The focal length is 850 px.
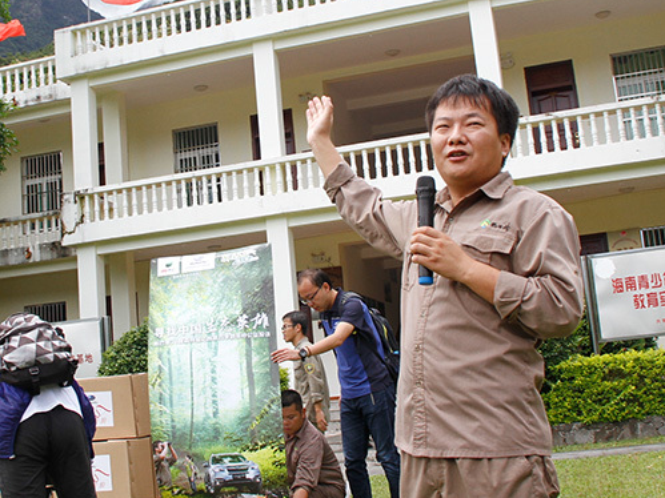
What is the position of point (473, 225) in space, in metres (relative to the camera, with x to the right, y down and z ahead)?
(0.35, -0.06, 2.13)

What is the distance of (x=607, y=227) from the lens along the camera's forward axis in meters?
15.8

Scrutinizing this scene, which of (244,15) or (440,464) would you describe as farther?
(244,15)

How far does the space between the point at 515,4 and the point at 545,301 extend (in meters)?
13.3

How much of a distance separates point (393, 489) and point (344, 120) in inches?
541

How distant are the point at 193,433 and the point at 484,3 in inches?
411

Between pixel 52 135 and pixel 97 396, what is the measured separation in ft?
47.1

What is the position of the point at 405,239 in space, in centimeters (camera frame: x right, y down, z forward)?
(20, -3, 236)

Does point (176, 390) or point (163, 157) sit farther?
point (163, 157)

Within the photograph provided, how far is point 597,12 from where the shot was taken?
50.2 feet

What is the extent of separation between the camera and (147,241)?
50.1 feet

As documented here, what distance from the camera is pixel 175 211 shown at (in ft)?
49.3

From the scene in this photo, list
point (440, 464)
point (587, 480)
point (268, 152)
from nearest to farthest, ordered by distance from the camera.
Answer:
point (440, 464) < point (587, 480) < point (268, 152)

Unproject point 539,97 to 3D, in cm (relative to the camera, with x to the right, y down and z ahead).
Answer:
(388, -286, 1635)

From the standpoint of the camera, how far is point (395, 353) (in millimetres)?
5842

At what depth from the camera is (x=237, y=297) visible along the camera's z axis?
19.9ft

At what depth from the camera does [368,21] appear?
14.7 metres

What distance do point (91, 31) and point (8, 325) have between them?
13.3 m

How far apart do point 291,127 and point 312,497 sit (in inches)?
494

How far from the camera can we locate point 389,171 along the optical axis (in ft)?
46.5

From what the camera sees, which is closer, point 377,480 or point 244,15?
point 377,480

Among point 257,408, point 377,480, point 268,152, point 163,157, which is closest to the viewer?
point 257,408

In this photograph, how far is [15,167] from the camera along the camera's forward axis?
61.8 ft
